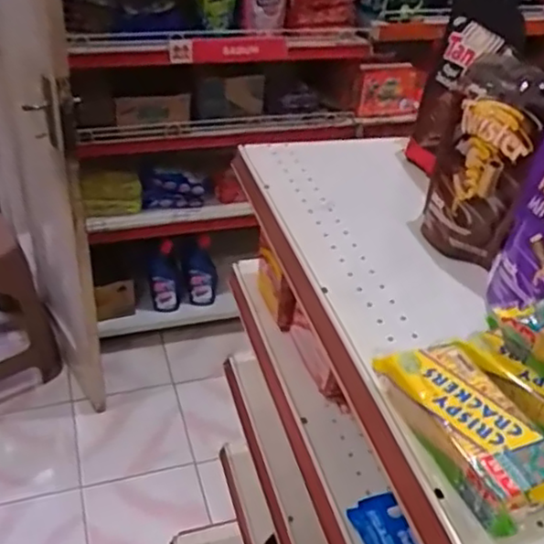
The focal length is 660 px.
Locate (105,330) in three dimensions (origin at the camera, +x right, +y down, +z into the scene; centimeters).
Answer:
(-48.9, 17.2, 195.1)

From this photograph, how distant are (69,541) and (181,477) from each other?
29.4 centimetres

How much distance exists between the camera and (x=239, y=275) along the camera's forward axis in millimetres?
968

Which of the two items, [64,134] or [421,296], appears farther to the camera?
[64,134]

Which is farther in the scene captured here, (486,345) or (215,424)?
(215,424)

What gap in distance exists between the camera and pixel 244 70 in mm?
1709

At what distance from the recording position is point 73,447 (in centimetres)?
173.1

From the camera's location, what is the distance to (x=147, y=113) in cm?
170.1

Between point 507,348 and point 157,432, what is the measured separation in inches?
52.78

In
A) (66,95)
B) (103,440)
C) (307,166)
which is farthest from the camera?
(103,440)

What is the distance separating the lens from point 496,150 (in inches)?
26.75

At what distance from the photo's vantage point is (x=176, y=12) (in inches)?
62.50

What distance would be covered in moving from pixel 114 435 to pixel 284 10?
1.202m

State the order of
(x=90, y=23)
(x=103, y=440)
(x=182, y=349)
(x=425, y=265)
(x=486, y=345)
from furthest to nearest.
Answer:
(x=182, y=349), (x=103, y=440), (x=90, y=23), (x=425, y=265), (x=486, y=345)

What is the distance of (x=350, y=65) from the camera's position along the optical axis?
182.6cm

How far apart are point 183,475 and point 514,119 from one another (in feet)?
4.234

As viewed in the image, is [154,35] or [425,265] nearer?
[425,265]

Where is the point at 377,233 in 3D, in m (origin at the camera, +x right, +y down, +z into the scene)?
(0.161, -0.059, 1.023)

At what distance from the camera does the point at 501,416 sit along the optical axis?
1.661ft

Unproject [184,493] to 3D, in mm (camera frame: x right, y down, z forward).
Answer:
(-216, 545, 1645)

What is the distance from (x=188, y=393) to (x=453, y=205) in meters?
1.316

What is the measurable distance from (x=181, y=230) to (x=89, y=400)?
1.741 ft

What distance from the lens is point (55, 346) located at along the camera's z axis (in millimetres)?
1917
